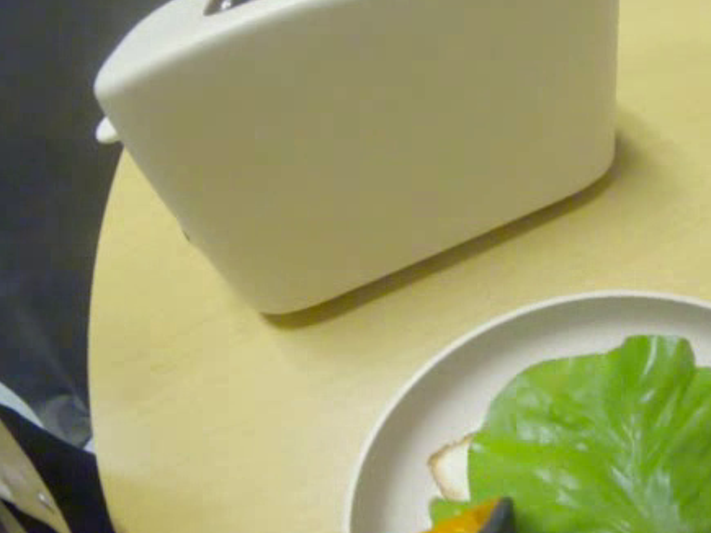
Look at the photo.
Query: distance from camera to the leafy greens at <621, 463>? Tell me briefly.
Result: The estimated depth of the leafy greens at <621, 463> from the camera is 12 centimeters.
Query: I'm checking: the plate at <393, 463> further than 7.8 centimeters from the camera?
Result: Yes.
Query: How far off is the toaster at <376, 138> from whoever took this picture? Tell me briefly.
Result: In camera coordinates, the toaster at <376, 138> has a depth of 20 centimeters.
